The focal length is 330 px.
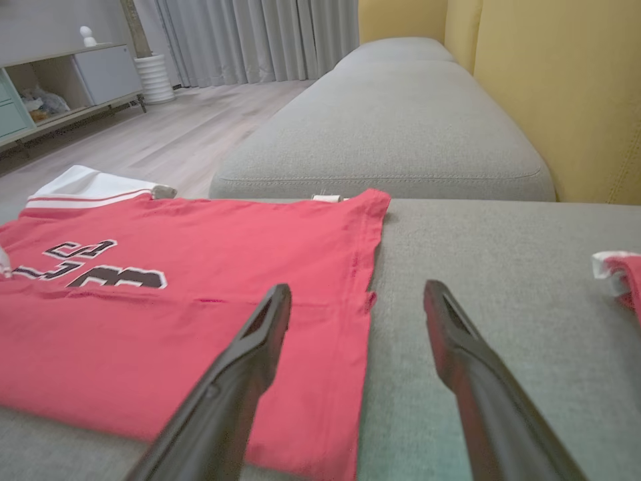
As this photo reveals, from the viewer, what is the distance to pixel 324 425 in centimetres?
13.1

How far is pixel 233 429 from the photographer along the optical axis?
65 mm

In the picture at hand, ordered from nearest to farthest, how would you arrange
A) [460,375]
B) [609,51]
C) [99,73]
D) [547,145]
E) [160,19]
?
[460,375]
[609,51]
[547,145]
[99,73]
[160,19]

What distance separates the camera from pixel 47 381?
177 millimetres

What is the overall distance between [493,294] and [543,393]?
0.066 meters

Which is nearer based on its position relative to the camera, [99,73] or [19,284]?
[19,284]

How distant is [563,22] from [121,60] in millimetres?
2949

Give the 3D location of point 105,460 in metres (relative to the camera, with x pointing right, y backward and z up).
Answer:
(-0.093, -0.140, -0.095)

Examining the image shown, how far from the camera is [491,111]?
0.640m

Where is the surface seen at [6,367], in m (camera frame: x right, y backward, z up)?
(-0.176, -0.188, -0.071)

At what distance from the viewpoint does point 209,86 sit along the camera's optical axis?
3.693 m

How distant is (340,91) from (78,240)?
0.714 m

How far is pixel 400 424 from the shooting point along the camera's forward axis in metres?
0.134

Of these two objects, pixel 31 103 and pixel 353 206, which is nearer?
pixel 353 206

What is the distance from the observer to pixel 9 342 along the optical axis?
0.203 m

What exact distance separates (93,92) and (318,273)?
2.846 m

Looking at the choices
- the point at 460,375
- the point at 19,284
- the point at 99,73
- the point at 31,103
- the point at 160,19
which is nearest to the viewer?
the point at 460,375

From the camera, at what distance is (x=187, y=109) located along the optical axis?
275.4 centimetres

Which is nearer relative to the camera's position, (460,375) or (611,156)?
(460,375)

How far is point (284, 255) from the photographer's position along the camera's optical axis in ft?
0.807

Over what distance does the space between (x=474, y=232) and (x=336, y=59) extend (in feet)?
11.653

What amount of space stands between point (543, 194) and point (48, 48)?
3.158 m

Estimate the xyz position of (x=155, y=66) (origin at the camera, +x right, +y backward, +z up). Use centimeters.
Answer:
(-138.7, -299.8, 146.2)
